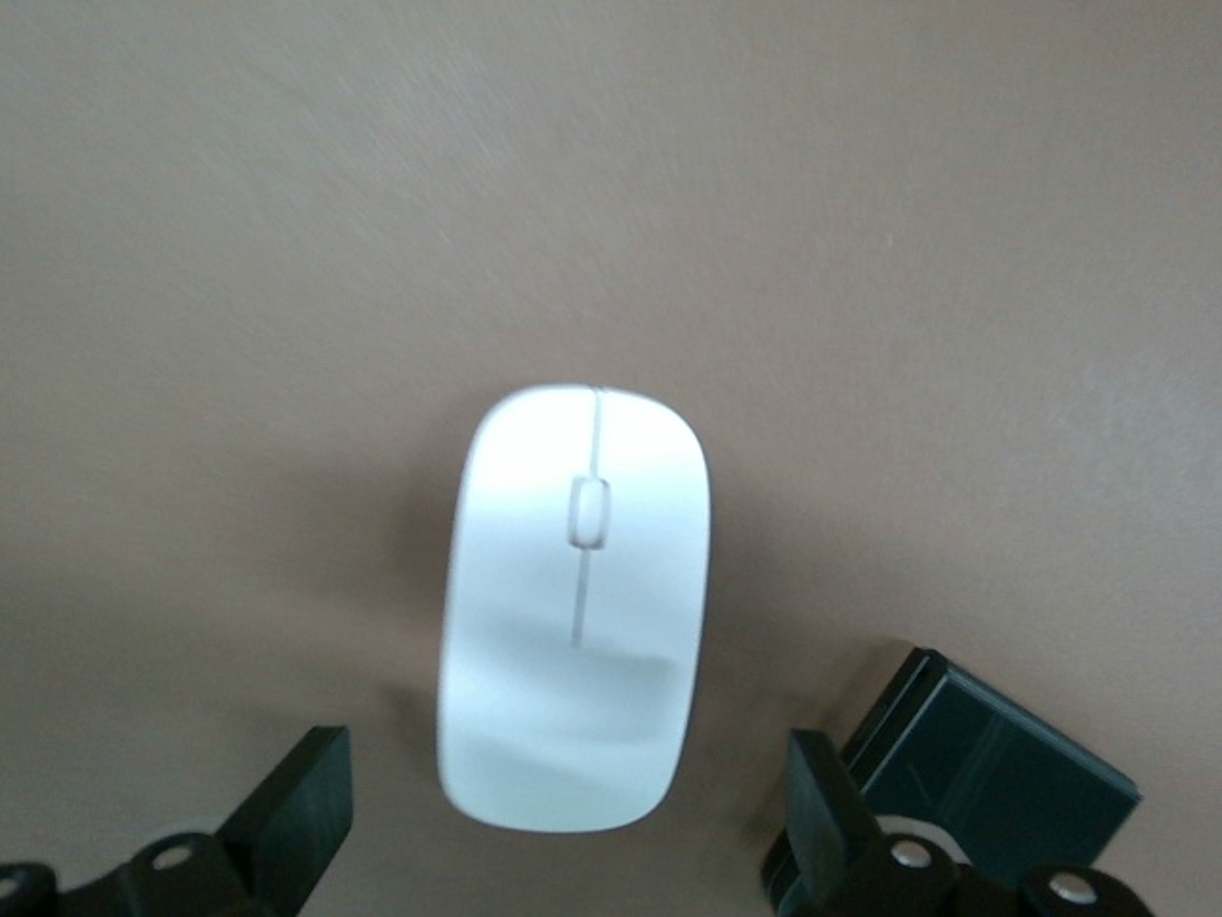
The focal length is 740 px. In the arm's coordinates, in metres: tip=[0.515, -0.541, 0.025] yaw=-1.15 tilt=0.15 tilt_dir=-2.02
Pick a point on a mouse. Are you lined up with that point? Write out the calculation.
Mouse: pixel (579, 606)
Going straight down, the gripper lands at: (567, 708)
Offset right in the picture ≈ 0.004 m
Offset up in the picture ≈ 0.026 m
Picture right, in the arm's axes = (cos(yaw), sin(yaw)) = (cos(-1.15), sin(-1.15)) = (0.408, -0.913)
Picture up, in the arm's axes = (-sin(yaw), cos(yaw)) = (0.913, 0.408)
Move = offset right × picture right + offset up × picture up = 0.004 × (0.408, -0.913) + 0.026 × (0.913, 0.408) = (0.025, 0.007) m
New position = tip + move = (0.515, -0.541) + (0.025, 0.007) = (0.540, -0.534) m
Distance to move = √(0.025² + 0.007²) = 0.026 m
Lined up (within 0.02 m)? 0.026 ≥ 0.02, so no
